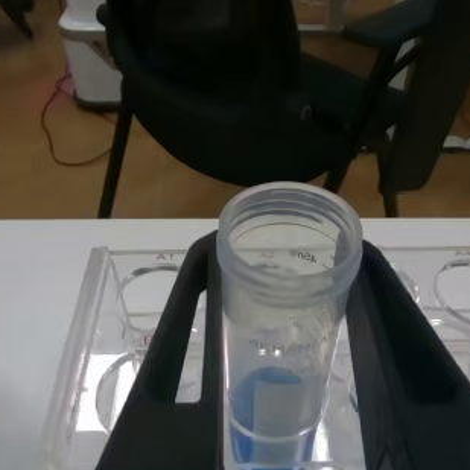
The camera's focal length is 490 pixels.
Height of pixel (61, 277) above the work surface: 0.0 cm
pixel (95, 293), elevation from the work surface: 7.0 cm
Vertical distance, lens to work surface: 19.0 cm
